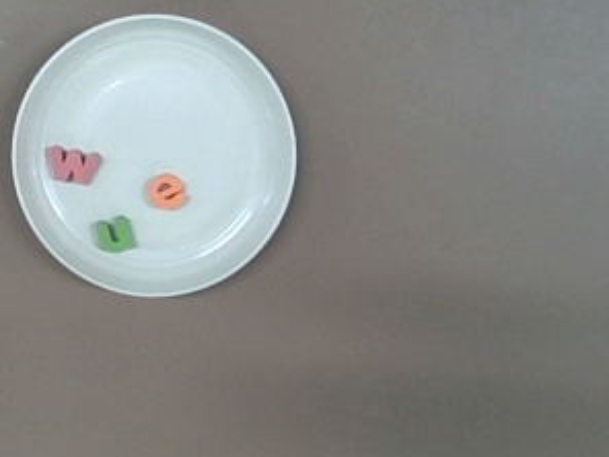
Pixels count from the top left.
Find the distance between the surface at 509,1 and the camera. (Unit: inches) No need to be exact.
The camera is 23 inches from the surface at 509,1.

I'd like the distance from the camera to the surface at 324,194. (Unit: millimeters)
Its depth is about 598 millimeters.

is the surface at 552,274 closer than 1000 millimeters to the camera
Yes.

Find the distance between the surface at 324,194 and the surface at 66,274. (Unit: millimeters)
My estimate is 200 millimeters.

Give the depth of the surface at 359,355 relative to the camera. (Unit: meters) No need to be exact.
Depth: 0.63 meters.

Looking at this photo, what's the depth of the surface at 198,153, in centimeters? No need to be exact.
57 centimeters, roughly.

